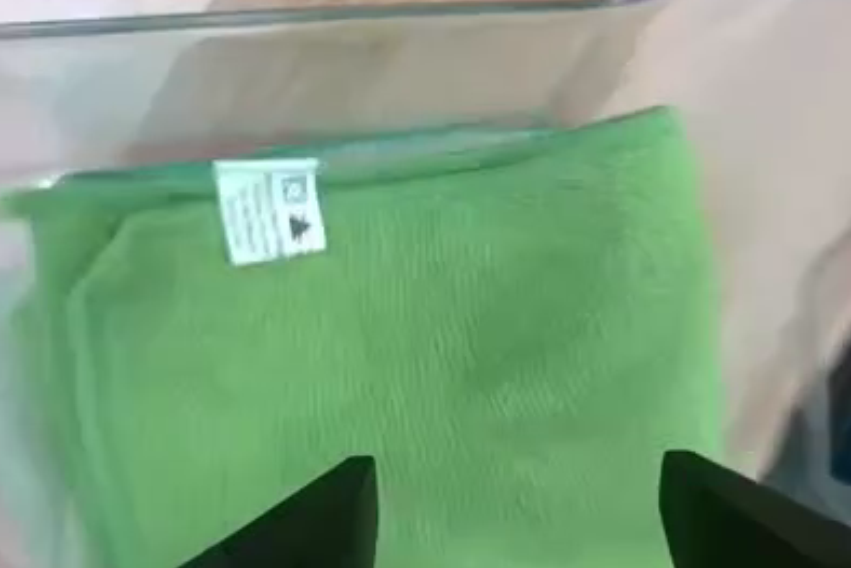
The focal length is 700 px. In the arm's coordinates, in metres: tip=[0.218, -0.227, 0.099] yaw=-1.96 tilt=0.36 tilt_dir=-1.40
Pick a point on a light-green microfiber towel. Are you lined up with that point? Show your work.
Light-green microfiber towel: pixel (480, 346)
Going straight down, the gripper lands at: (393, 386)
Offset right in the image ≈ 0.025 m
Offset up in the image ≈ 0.009 m
Image right, in the arm's axes = (cos(yaw), sin(yaw)) = (cos(-1.96), sin(-1.96)) = (-0.379, -0.925)
Image up, in the arm's axes = (-sin(yaw), cos(yaw)) = (0.925, -0.379)
Move = offset right · image right + offset up · image up = 0.025 · (-0.379, -0.925) + 0.009 · (0.925, -0.379) = (-0.001, -0.027) m
Target = tip + move = (0.218, -0.227) + (-0.001, -0.027) = (0.217, -0.254) m
Distance to move = √((-0.001)² + (-0.027)²) = 0.027 m
Lined up (within 0.02 m)? 0.027 ≥ 0.02, so no
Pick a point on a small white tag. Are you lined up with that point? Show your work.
Small white tag: pixel (268, 197)
Going straight down, the gripper lands at: (393, 386)
Offset right in the image ≈ -0.030 m
Offset up in the image ≈ 0.049 m
Image right, in the arm's axes = (cos(yaw), sin(yaw)) = (cos(-1.96), sin(-1.96)) = (-0.379, -0.925)
Image up, in the arm's axes = (-sin(yaw), cos(yaw)) = (0.925, -0.379)
Move = offset right · image right + offset up · image up = -0.030 · (-0.379, -0.925) + 0.049 · (0.925, -0.379) = (0.057, 0.009) m
Target = tip + move = (0.218, -0.227) + (0.057, 0.009) = (0.275, -0.218) m
Distance to move = √(0.057² + 0.009²) = 0.058 m
Lined up (within 0.02 m)? 0.058 ≥ 0.02, so no
